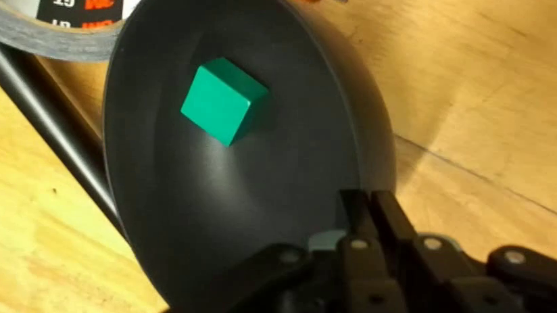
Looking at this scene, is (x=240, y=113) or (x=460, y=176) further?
(x=460, y=176)

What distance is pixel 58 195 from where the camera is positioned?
386 mm

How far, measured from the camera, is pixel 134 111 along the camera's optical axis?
25.3 cm

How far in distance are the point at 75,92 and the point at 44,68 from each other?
0.034m

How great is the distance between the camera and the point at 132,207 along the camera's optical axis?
0.257 metres

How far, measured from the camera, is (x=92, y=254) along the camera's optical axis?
0.401 m

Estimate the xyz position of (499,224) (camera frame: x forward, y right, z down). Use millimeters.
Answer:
(297, 133, 41)

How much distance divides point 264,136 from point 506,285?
156 mm

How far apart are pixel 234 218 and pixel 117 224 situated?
102 millimetres

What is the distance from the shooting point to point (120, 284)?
40.6cm

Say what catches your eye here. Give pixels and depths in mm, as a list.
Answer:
- pole [39,106]: 303 mm
- tape roll [80,1]: 255 mm

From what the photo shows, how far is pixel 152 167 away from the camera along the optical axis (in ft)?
0.865

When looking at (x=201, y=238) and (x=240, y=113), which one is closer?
(x=240, y=113)

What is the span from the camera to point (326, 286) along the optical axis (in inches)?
4.77

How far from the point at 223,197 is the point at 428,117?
0.124 m

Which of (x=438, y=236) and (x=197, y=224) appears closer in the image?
(x=438, y=236)

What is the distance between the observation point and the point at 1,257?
1.424 feet

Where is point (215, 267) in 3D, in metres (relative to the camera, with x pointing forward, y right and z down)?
(0.256, -0.032, 0.057)
